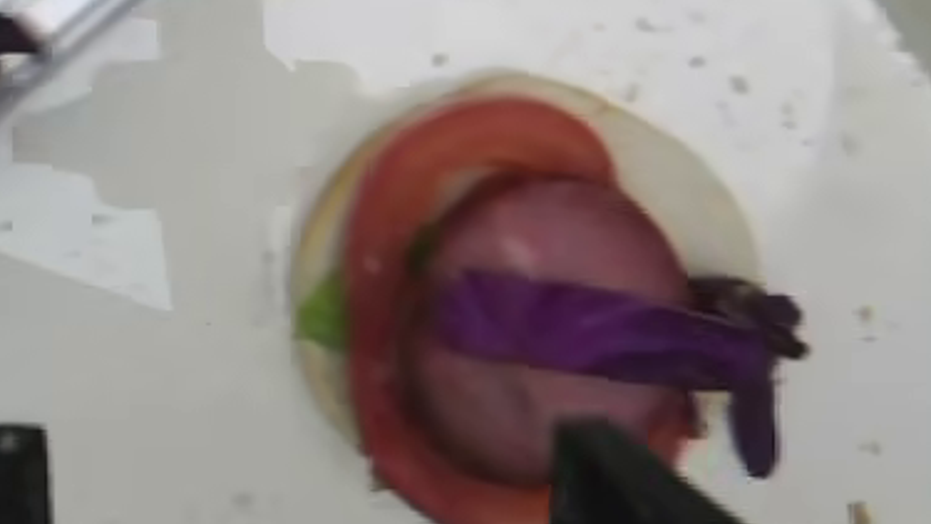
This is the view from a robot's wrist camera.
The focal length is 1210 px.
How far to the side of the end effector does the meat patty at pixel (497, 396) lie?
right: 3.9 cm
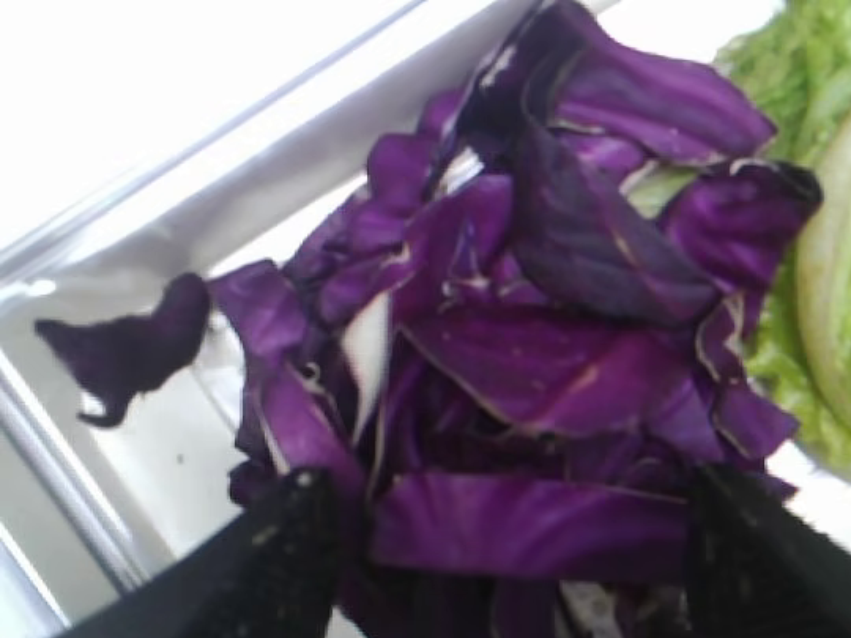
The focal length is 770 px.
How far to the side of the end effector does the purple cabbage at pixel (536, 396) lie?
right: 0.4 cm
